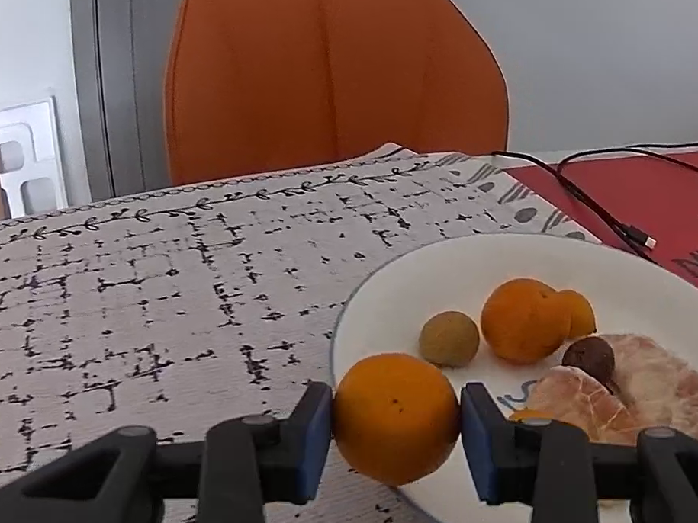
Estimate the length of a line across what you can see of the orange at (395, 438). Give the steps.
Real size ≈ 3.3 cm
Opposite edges: (395, 354), (395, 486)
Size in the image = 486 - 354 = 132 px
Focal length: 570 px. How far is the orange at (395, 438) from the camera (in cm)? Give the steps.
Distance = focal length · real size / size in the image = 570 · 3.3 / 132 = 14.2 cm
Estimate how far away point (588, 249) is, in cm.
30.8
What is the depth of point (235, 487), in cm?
7.6
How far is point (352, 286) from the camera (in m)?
0.32
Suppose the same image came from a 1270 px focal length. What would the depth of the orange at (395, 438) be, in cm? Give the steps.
Distance = focal length · real size / size in the image = 1270 · 3.3 / 132 = 31.8 cm
